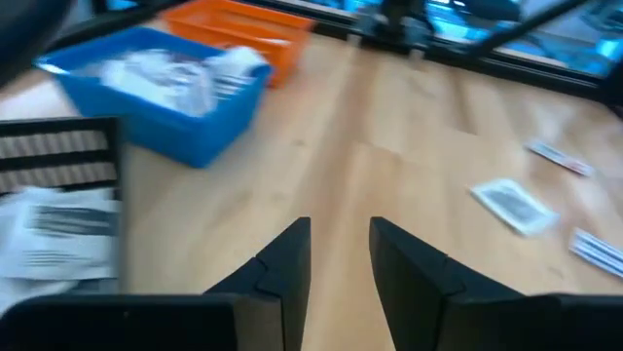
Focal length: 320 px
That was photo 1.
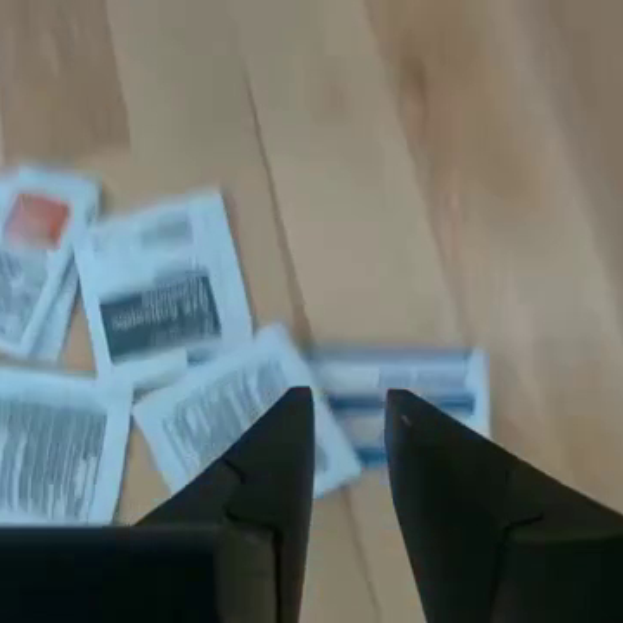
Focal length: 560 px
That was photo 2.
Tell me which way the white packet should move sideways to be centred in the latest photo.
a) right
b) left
a

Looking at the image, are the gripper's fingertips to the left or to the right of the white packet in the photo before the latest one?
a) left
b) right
a

